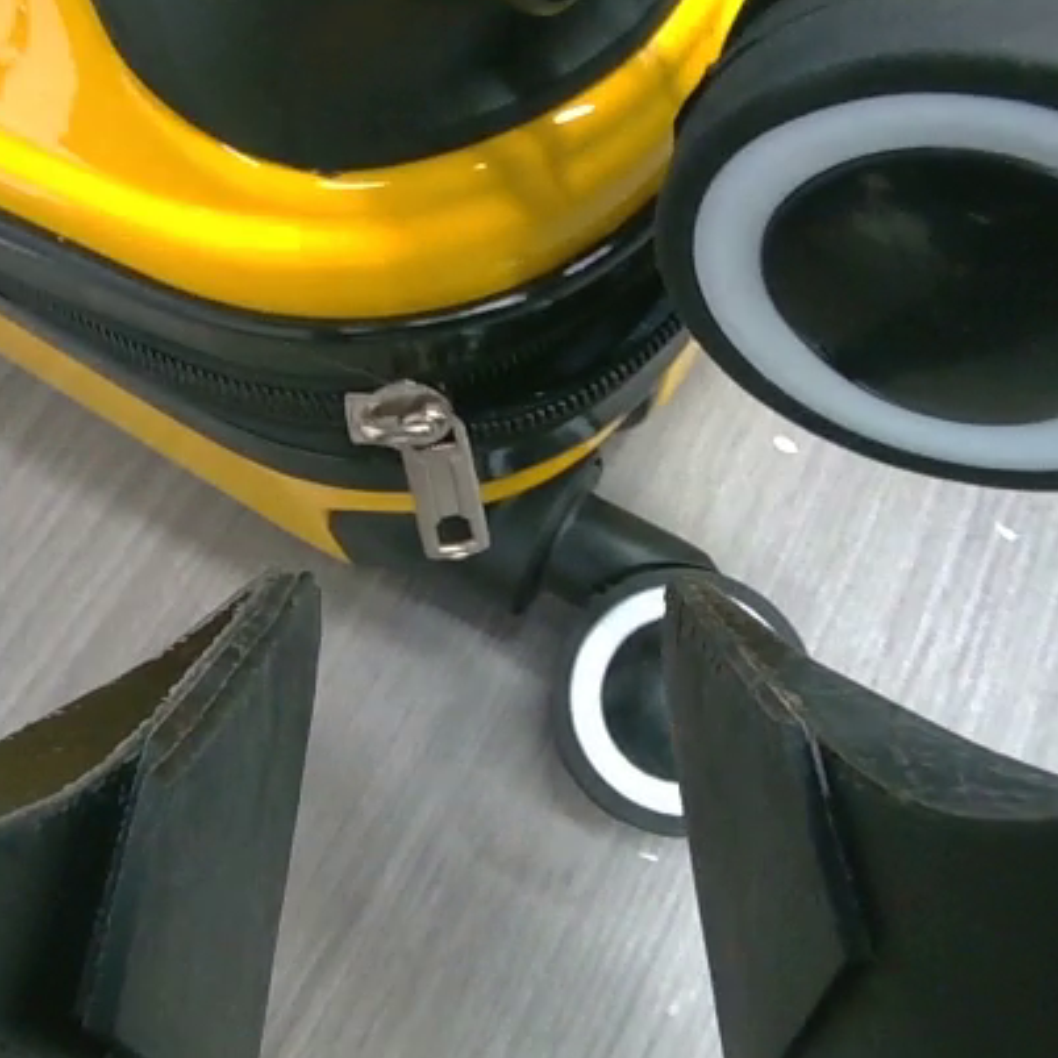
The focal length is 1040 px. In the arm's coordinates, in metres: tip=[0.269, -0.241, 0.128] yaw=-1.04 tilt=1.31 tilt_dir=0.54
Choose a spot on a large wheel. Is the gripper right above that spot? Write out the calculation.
Large wheel: pixel (998, 243)
Spot straight below the gripper: (510, 742)
Error right in the image: about 0.042 m
Error up in the image: about 0.002 m
Image right, in the arm's axes = (cos(yaw), sin(yaw)) = (cos(-1.04), sin(-1.04)) = (0.506, -0.862)
Image up, in the arm's axes = (-sin(yaw), cos(yaw)) = (0.862, 0.506)
Move = error right * image right + error up * image up = 0.042 * (0.506, -0.862) + 0.002 * (0.862, 0.506) = (0.023, -0.035) m
Target = tip + move = (0.269, -0.241) + (0.023, -0.035) = (0.292, -0.276) m
Length of the move = sqrt(0.023^2 + (-0.035)^2) = 0.042 m
Lined up (within 0.02 m)? 0.042 >= 0.02, so no
